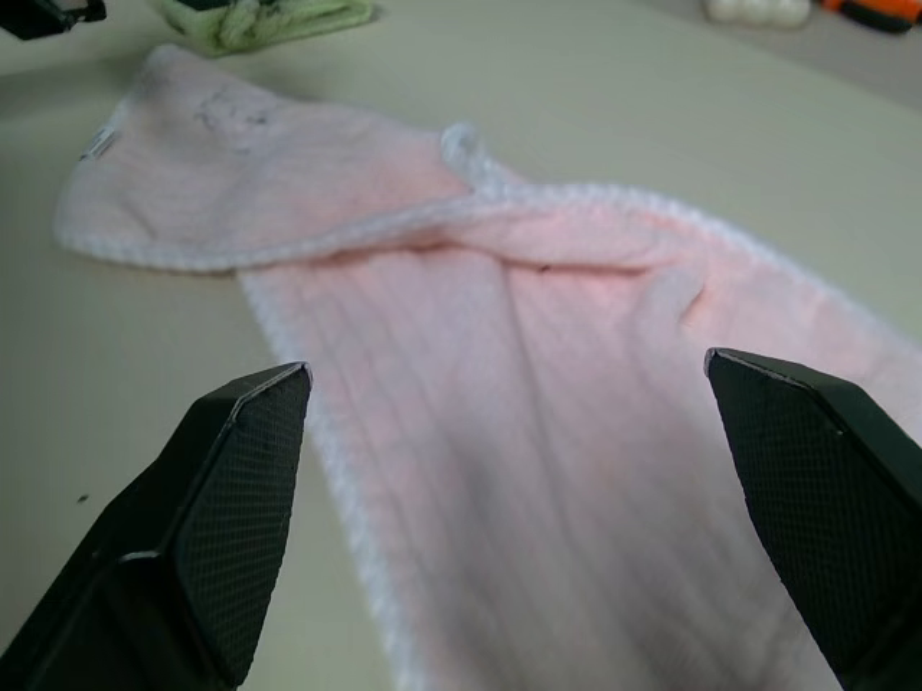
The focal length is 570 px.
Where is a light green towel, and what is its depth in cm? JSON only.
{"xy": [238, 25], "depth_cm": 41.0}
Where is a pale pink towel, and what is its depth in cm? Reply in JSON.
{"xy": [504, 334], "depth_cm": 22.9}
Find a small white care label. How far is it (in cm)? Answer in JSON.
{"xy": [107, 136], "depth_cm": 34.0}
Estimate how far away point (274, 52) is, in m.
0.434
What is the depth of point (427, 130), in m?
0.356
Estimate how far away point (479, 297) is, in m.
0.243
